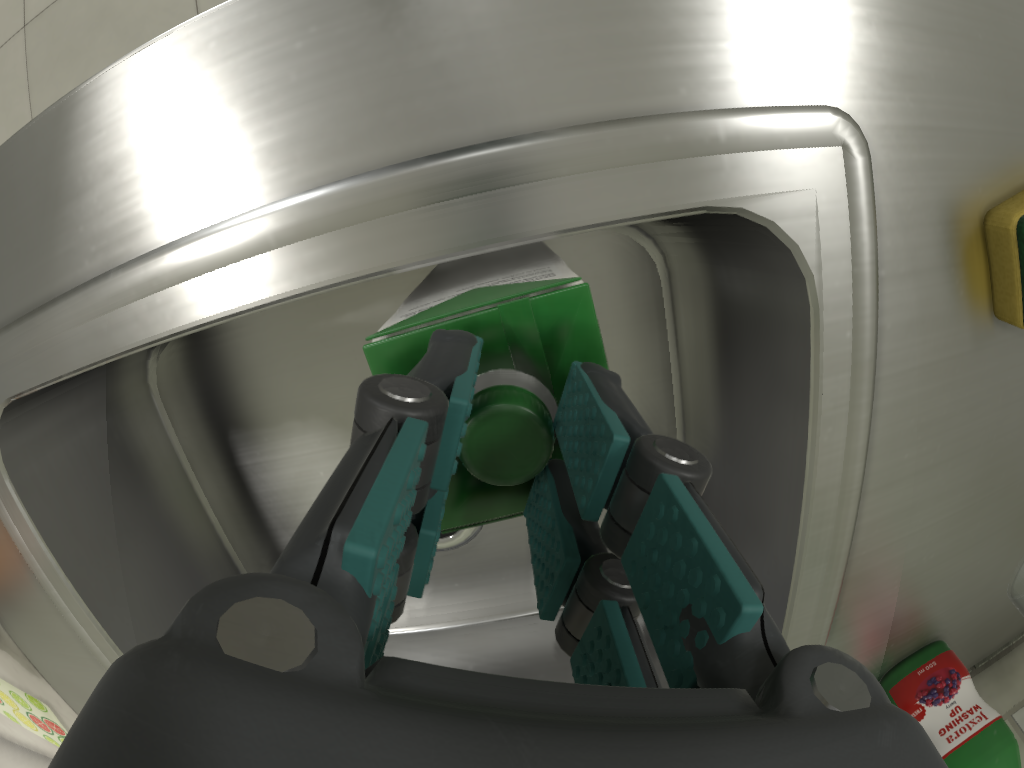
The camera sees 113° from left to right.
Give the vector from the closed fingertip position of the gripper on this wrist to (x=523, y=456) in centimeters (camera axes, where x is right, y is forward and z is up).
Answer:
(0.5, 0.9, 0.0)

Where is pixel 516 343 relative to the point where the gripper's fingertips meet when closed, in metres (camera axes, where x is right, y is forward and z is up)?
(0.003, 0.015, 0.031)

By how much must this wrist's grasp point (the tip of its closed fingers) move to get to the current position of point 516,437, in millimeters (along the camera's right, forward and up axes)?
(3, 7, 6)

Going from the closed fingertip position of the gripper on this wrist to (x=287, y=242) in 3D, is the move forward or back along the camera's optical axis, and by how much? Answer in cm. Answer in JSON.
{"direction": "forward", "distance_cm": 4.9}

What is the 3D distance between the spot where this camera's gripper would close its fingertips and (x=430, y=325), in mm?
44

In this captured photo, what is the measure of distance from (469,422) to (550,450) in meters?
0.023

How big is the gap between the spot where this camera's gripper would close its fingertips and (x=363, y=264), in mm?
99

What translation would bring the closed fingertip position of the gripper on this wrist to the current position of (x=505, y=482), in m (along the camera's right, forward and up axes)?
(0.000, 0.012, -0.007)

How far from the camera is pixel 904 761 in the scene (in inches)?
1.13

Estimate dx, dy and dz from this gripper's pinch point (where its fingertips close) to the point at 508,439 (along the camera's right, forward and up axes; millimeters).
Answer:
(1, 7, 5)

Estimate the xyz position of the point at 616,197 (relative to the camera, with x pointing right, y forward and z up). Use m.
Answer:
(0.038, 0.176, 0.068)

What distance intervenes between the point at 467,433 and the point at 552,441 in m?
0.023

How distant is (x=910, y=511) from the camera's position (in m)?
0.244

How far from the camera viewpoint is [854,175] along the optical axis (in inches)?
6.76

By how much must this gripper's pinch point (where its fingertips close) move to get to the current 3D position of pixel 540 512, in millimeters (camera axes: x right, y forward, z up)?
(9, 6, -14)

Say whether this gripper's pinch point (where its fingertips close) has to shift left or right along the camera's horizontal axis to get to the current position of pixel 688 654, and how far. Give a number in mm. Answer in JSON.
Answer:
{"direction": "right", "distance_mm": 25}

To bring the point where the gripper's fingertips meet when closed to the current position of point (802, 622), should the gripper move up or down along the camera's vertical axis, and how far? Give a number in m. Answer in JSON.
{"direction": "down", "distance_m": 0.131}

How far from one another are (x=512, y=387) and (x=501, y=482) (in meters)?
0.026

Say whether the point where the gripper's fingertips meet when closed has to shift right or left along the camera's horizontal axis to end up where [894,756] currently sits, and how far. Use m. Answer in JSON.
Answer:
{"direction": "right", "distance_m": 0.037}

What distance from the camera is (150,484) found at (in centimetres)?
35.3
